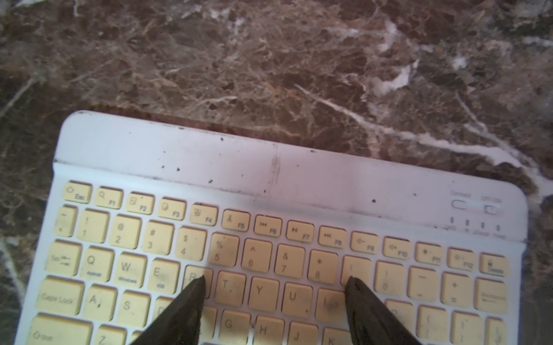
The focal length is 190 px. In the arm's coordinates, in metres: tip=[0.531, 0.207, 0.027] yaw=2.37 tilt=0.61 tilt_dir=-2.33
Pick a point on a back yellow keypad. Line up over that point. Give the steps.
Back yellow keypad: pixel (269, 179)
Going straight down, the gripper lands at: (275, 287)
Offset right in the picture ≈ -0.004 m
Offset up in the picture ≈ 0.050 m
Picture right, in the arm's axes = (cos(yaw), sin(yaw)) = (cos(2.37), sin(2.37)) = (-0.717, 0.697)
Picture up, in the arm's axes = (-sin(yaw), cos(yaw)) = (-0.697, -0.717)
Move = offset right · picture right + offset up · picture up = -0.004 · (-0.717, 0.697) + 0.050 · (-0.697, -0.717) = (-0.032, -0.039) m
New position = tip + move = (0.531, 0.207) + (-0.032, -0.039) = (0.499, 0.168) m
Distance to move = √((-0.032)² + (-0.039)²) = 0.050 m
Lined up before moving (within 0.02 m)? 0.050 ≥ 0.02, so no
